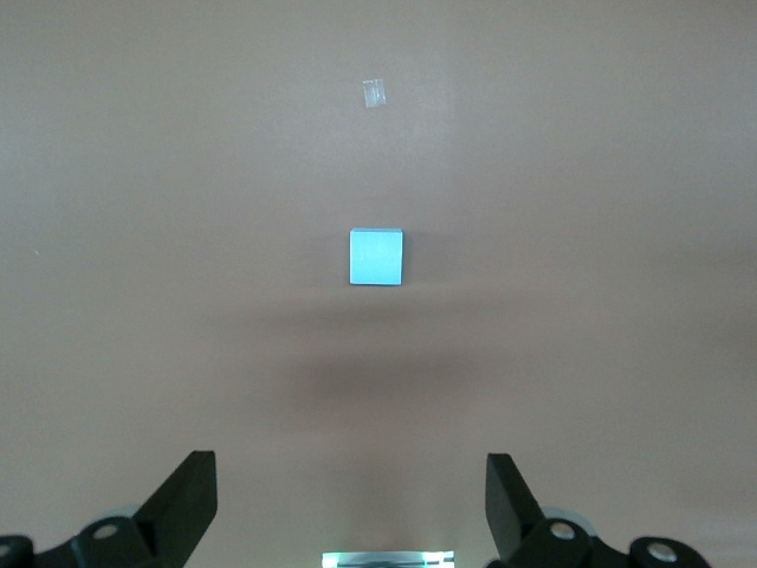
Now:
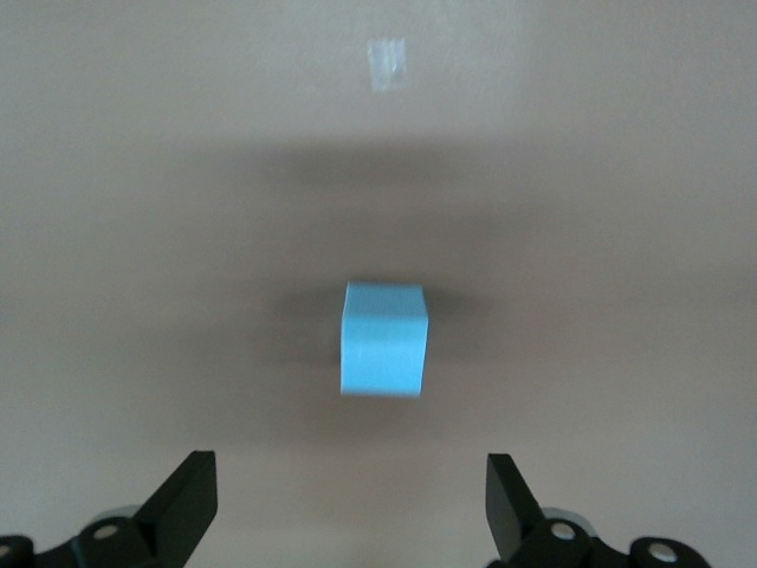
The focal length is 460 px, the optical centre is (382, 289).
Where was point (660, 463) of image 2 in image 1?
[583, 366]
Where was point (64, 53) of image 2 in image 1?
[197, 93]
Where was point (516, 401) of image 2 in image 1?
[470, 314]
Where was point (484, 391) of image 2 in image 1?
[447, 305]
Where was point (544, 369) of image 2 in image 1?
[487, 288]
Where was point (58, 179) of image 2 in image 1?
[182, 163]
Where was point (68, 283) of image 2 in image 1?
[177, 230]
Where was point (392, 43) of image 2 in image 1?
[376, 81]
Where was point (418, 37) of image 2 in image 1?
[390, 78]
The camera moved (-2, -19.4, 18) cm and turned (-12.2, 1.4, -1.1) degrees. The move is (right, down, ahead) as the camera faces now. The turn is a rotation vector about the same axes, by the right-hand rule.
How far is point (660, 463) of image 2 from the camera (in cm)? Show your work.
Same point in image 1: (583, 366)
Lens distortion: small
With the camera's turn undone = (583, 366) rotated by (12.2, -1.4, 1.1) degrees = (567, 271)
Shift in y = 271 − 463 = -192 px
Pixels from centre = 271 − 289 = -18 px
Depth = (focal length × move down − pixels from centre × move ahead) ÷ shift = (460 × (-19.4) − (-18) × 18) ÷ (-192) = (-8924 − (-324)) ÷ (-192) = -8600 ÷ (-192) = 44.8 cm
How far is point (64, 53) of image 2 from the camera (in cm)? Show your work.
Same point in image 1: (197, 93)
Lens distortion: small
With the camera's turn undone = (197, 93) rotated by (12.2, -1.4, 1.1) degrees = (164, -44)
Shift in x = 164 − 64 = 100 px
Pixels from centre = 164 − 382 = -218 px
Depth = (focal length × move right − pixels from centre × move ahead) ÷ shift = (460 × (-2) − (-218) × 18) ÷ 100 = (-920 − (-3924)) ÷ 100 = 3004 ÷ 100 = 30.0 cm
